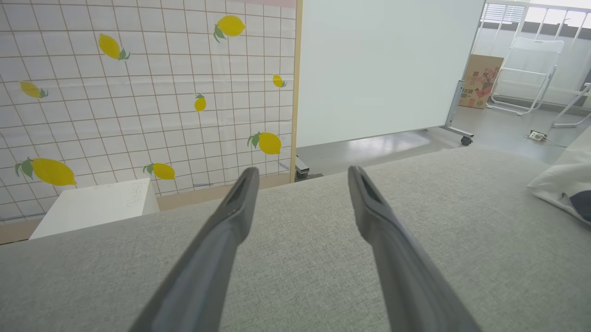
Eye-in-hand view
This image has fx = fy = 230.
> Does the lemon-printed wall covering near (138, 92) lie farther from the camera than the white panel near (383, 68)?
No.
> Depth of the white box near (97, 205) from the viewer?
Estimated at 21.2 inches.
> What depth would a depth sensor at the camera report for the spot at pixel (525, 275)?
I'd say 7.1 inches.
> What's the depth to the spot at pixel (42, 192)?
Its depth is about 21.8 inches.
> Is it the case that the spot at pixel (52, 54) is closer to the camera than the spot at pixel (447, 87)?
Yes.
